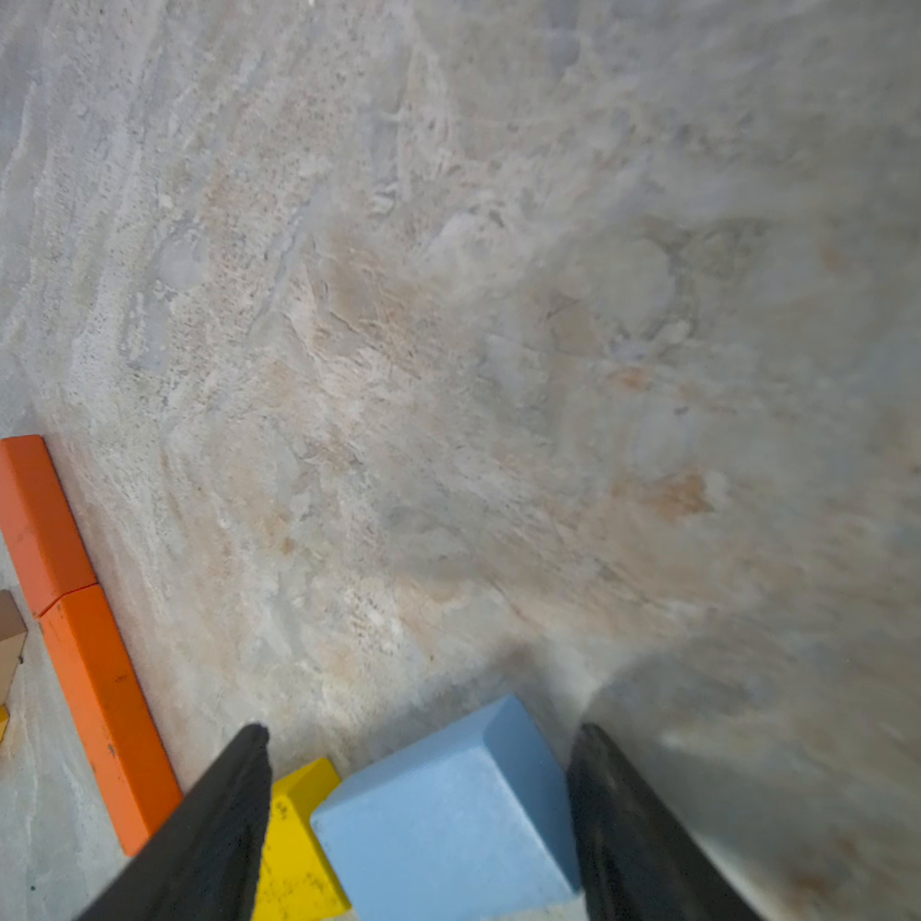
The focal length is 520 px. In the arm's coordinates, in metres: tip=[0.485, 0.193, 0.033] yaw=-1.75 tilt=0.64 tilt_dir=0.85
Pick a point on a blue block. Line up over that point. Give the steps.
Blue block: at (439, 820)
Going straight down, the gripper lands at: (431, 750)
Offset right in the image ~ 0.002 m
Offset up in the image ~ -0.012 m
Image right, in the arm's axes = (cos(yaw), sin(yaw)) = (cos(-1.75), sin(-1.75)) = (-0.178, -0.984)
Image up, in the arm's axes = (-sin(yaw), cos(yaw)) = (0.984, -0.178)
Move = offset right * image right + offset up * image up = 0.002 * (-0.178, -0.984) + (-0.012) * (0.984, -0.178) = (-0.012, 0.000) m
Goal = tip + move = (0.485, 0.193) + (-0.012, 0.000) = (0.473, 0.193) m
Length of the move = sqrt((-0.012)**2 + 0.000**2) = 0.012 m
Lined up before moving (within 0.02 m)? 0.012 < 0.02, so yes
